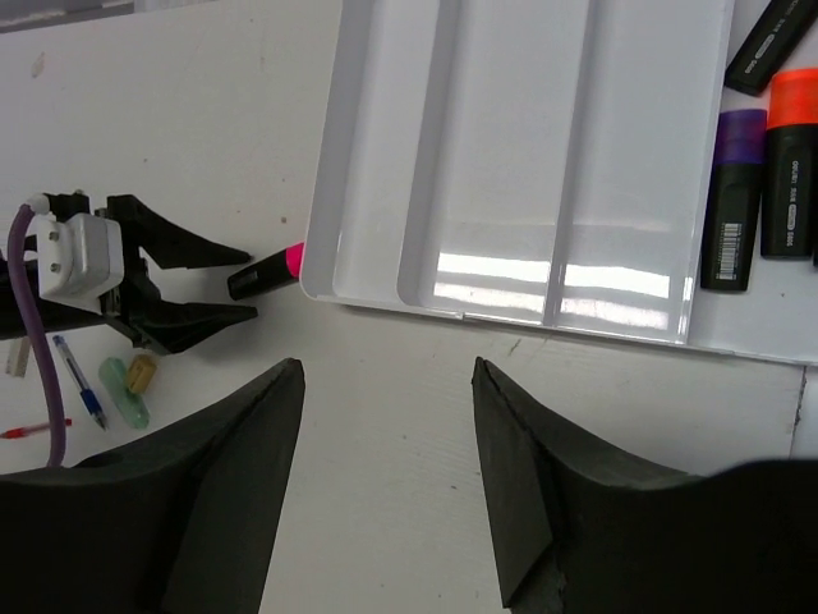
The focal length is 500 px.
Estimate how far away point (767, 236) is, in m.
0.284
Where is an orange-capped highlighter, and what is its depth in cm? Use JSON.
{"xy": [790, 188], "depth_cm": 27.8}
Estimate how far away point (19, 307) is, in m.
0.339
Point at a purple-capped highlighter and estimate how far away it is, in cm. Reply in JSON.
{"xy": [736, 179], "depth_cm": 28.8}
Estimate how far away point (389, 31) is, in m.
0.410
